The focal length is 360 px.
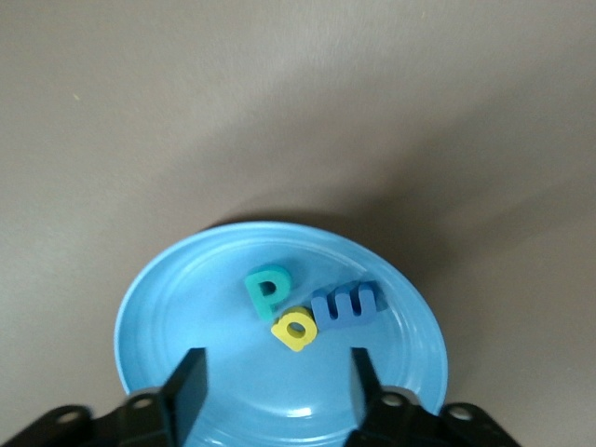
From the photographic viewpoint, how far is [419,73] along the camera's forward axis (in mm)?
171

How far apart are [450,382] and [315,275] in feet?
0.381

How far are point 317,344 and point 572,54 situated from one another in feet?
0.647

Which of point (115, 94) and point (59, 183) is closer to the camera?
point (115, 94)

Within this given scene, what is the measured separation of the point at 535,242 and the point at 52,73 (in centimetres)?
27.1

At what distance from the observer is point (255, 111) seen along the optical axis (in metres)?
0.184

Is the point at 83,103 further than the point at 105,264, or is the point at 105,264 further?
the point at 105,264

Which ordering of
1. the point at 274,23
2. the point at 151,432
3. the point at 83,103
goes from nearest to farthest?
the point at 151,432 → the point at 274,23 → the point at 83,103

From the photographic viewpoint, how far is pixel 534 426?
0.236 m

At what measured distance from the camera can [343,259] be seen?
0.646 feet

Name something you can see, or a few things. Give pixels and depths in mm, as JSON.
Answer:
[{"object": "blue plate", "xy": [185, 306], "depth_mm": 221}]

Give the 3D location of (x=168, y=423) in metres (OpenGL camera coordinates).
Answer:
(-0.038, -0.056, -0.103)

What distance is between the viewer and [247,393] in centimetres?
24.0

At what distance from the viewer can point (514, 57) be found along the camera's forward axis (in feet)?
0.540

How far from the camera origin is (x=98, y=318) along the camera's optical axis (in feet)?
0.788

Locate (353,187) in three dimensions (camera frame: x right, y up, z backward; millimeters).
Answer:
(28, 21, -193)

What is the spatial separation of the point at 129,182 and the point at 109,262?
0.184 feet

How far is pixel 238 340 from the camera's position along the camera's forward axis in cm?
22.7
